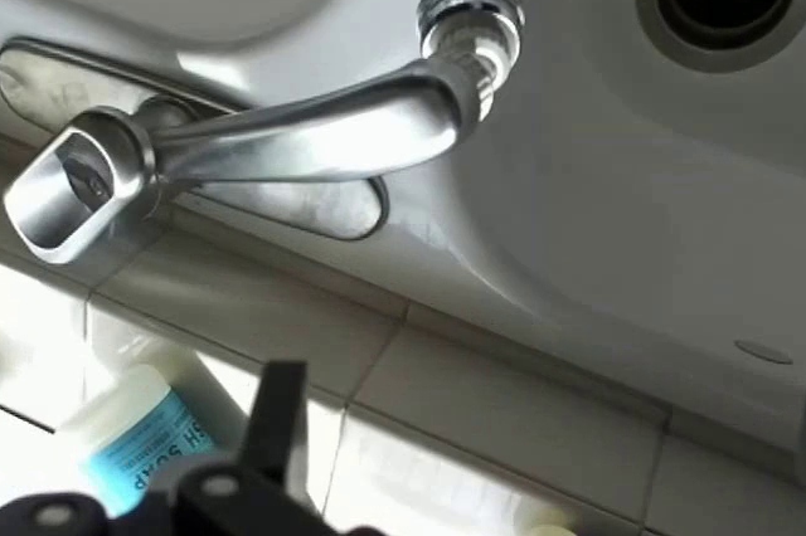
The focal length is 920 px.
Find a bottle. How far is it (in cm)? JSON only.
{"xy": [132, 430], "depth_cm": 45.6}
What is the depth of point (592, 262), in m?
0.514
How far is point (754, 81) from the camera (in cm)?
61.8
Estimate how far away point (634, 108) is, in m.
0.638
